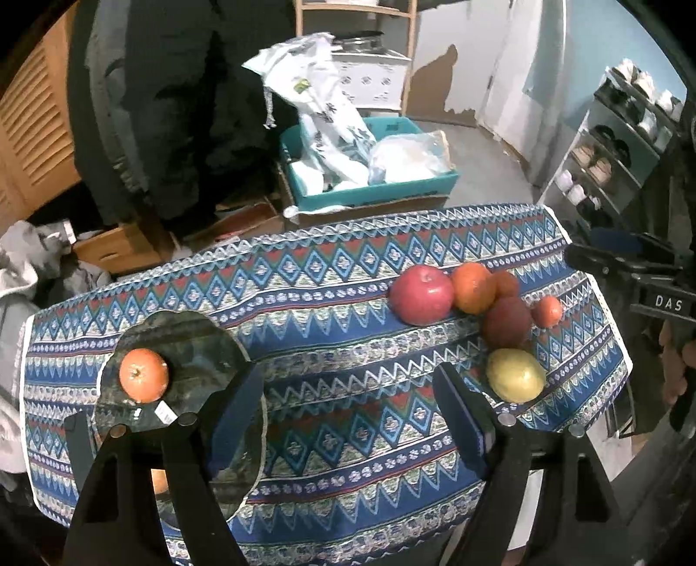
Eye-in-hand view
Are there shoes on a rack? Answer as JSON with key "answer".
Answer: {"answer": "yes"}
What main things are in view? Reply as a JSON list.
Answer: ["round red fruit", "orange fruits", "yellow fruit", "dark plate", "patterned cloth", "teal bin", "plastic bags", "shoe rack", "shoes", "dark hanging clothes"]
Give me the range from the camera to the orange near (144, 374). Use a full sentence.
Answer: In camera coordinates, the orange near (144, 374) has a depth of 8.7 inches.
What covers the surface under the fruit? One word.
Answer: Tablecloth
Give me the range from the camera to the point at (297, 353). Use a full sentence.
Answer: By my estimate, the point at (297, 353) is 10.7 inches from the camera.
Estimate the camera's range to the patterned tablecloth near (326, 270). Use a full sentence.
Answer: From the lens, the patterned tablecloth near (326, 270) is about 13.1 inches away.
